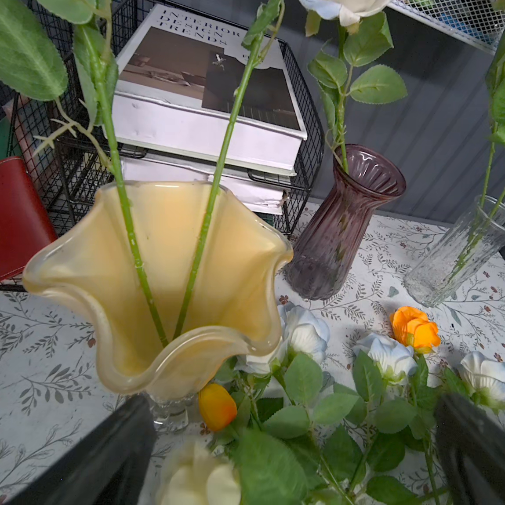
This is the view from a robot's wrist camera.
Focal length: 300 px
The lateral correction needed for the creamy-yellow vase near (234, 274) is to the left.
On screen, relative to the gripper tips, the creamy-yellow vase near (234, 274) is higher.
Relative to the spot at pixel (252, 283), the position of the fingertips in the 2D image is lower.
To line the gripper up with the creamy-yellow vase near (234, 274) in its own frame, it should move 5 cm to the left and 5 cm down.
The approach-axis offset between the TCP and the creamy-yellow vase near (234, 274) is 14 cm.
